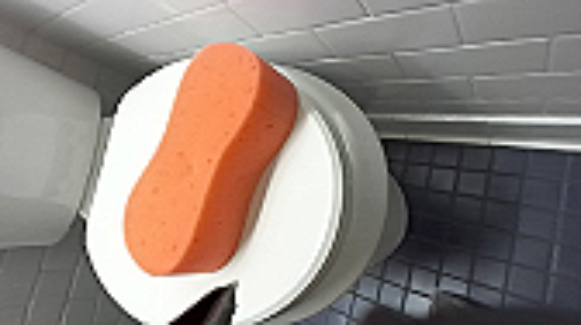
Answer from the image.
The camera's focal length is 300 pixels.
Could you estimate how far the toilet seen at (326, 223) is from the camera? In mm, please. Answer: 257
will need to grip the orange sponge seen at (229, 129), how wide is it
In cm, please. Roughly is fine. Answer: 11
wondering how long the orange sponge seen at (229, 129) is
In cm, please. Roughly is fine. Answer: 21
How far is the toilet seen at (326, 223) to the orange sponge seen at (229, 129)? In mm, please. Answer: 116
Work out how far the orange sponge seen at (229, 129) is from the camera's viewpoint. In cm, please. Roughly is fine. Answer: 26
